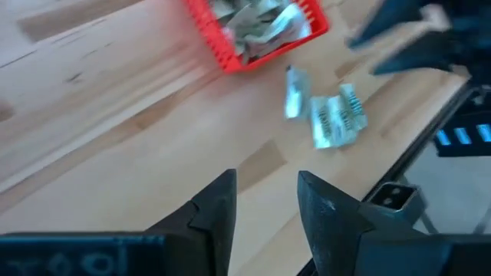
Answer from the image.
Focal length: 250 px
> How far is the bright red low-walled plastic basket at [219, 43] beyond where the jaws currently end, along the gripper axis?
14.4 cm
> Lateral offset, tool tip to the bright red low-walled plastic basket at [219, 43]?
3.6 cm left
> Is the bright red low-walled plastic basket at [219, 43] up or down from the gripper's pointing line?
up
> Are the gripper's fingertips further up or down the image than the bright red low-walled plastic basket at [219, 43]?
down
